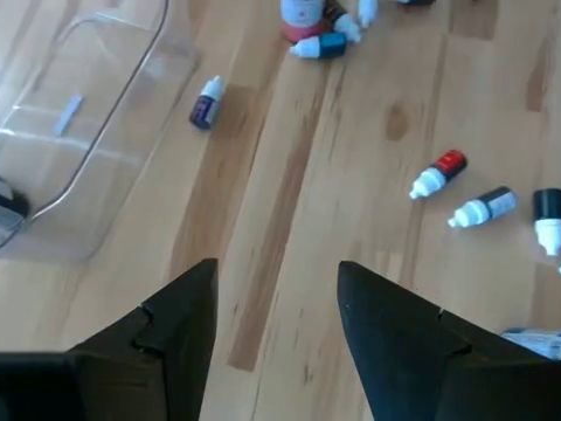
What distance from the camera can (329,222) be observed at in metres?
0.306

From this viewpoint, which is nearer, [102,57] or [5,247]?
[5,247]

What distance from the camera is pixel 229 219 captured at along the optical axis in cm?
30.8

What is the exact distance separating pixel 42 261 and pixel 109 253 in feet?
0.191

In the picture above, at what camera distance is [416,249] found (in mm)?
299

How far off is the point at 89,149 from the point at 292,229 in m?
0.196

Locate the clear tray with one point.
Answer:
[97, 111]

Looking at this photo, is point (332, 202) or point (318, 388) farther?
point (332, 202)

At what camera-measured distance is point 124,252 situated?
0.989ft

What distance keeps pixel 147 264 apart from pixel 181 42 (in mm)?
215

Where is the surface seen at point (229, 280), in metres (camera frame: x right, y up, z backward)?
(-0.040, -0.054, -0.294)

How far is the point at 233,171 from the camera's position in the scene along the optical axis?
1.049 ft

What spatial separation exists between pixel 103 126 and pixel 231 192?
0.451 ft

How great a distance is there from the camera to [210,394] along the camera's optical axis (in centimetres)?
27.0

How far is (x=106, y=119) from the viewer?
13.26 inches

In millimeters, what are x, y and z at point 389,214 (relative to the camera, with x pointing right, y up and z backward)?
(86, -3, -307)

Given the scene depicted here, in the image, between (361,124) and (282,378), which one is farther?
(361,124)

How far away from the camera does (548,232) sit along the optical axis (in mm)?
288
